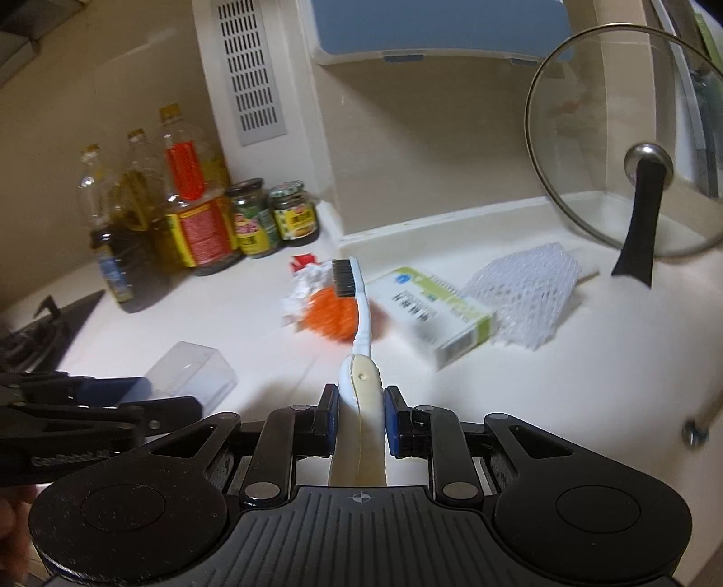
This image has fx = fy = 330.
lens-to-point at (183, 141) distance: 0.419 metres
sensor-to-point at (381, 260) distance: 0.405 metres
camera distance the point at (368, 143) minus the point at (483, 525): 0.294 metres
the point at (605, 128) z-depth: 0.381 metres
